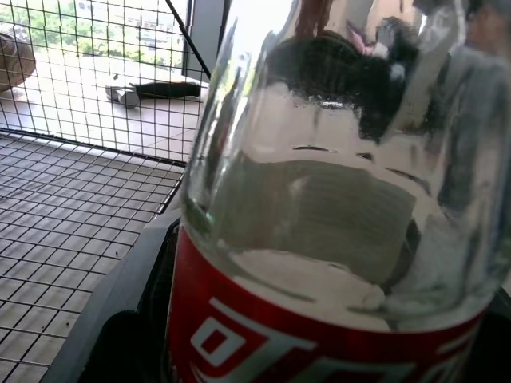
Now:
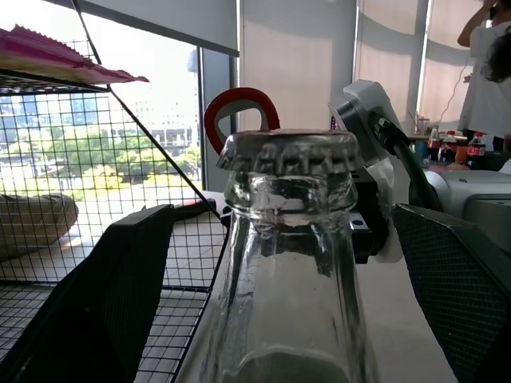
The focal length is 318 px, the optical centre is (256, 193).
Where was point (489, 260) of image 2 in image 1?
on the gripper
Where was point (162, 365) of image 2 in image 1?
[132, 226]
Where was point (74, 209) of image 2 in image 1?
[32, 54]
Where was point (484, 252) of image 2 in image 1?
on the gripper
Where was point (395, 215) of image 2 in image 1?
on the gripper
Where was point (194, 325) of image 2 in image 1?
[169, 195]
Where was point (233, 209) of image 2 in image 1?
moved
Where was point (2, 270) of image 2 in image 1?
out of view
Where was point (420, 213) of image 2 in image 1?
on the gripper
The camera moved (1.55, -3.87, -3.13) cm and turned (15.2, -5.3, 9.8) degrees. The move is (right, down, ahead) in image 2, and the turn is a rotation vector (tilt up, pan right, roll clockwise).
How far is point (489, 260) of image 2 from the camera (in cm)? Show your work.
Same point in image 1: it moves with the camera, so can't triangulate
Depth ≈ 6.3 cm
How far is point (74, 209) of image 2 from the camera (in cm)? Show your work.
Same point in image 1: (32, 54)
Lens distortion: small
Corrected for the turn = (32, 54) rotated by (-15.2, 5.3, -9.8) degrees = (74, 183)
Parallax in y = 183 − 209 = -26 px
Pixels from centre = 183 − 193 = -10 px
Depth = (focal length × move down − pixels from centre × move ahead) ÷ parallax = (318 × (-3.87) − (-10) × (-3.13)) ÷ (-26) = (-1230.66 − 31.3) ÷ (-26) = -1261.96 ÷ (-26) = 48.5 cm
